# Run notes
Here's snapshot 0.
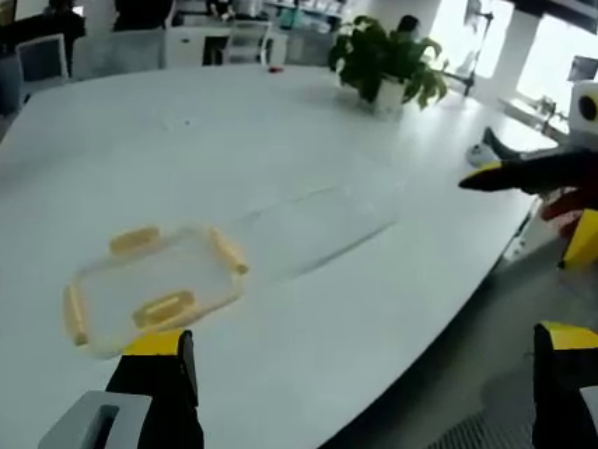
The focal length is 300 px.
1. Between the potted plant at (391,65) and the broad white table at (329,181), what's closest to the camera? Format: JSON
{"result": "broad white table"}
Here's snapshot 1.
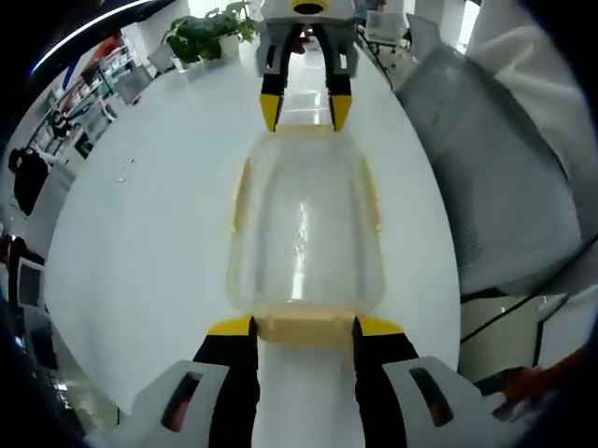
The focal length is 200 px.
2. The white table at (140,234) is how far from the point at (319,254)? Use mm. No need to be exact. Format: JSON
{"result_mm": 265}
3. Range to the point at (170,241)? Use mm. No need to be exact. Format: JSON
{"result_mm": 217}
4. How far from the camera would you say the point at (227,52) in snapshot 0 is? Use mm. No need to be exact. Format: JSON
{"result_mm": 2549}
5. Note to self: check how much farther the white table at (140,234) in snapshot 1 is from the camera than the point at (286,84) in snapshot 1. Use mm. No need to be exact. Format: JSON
{"result_mm": 58}
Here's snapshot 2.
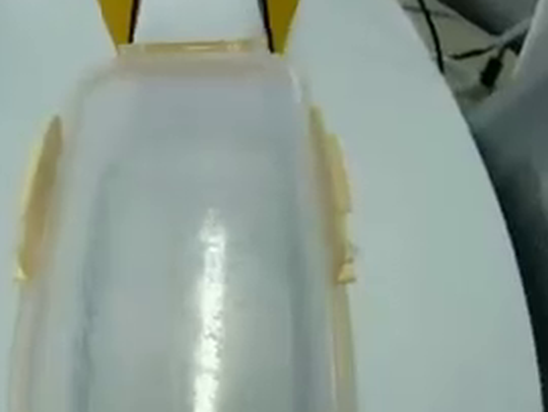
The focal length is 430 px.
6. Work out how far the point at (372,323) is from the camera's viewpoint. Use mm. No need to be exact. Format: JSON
{"result_mm": 206}
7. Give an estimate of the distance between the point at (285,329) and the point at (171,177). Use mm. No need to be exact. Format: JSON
{"result_mm": 102}
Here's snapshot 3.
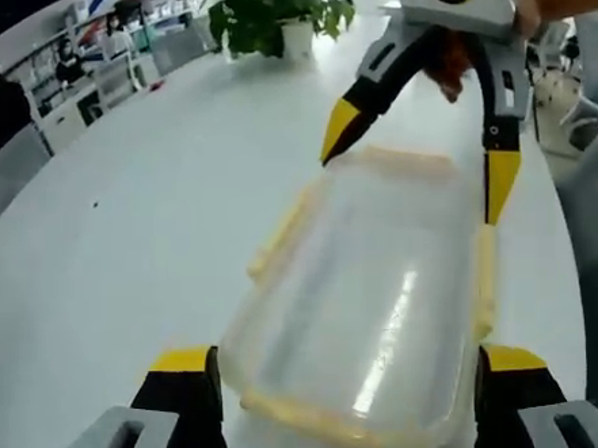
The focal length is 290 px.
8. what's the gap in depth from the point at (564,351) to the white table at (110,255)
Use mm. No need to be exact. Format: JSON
{"result_mm": 155}
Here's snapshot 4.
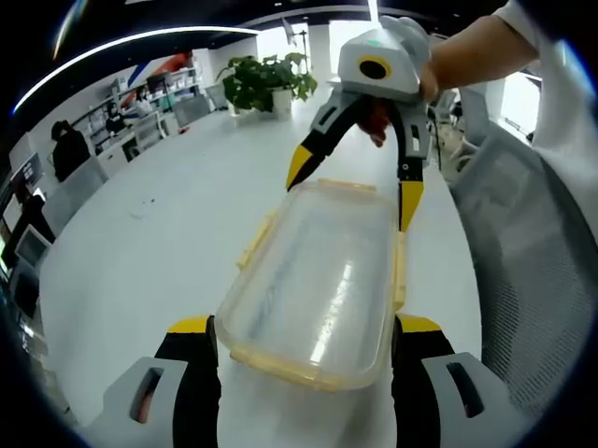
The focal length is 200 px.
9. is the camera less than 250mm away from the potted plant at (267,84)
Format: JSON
{"result": false}
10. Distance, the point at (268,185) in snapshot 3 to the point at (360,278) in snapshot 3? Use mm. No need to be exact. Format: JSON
{"result_mm": 165}
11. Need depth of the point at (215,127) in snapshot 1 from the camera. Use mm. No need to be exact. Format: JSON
{"result_mm": 313}
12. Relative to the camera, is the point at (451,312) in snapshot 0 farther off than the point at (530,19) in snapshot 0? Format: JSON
{"result": false}
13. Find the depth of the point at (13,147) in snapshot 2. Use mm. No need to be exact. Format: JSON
{"result_mm": 241}
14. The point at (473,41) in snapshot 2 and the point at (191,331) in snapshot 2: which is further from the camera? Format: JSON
{"result": "point at (473,41) in snapshot 2"}
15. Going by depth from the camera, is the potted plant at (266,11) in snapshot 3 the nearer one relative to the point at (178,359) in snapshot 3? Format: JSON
{"result": false}
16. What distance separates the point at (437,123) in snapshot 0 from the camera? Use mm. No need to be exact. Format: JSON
{"result_mm": 888}
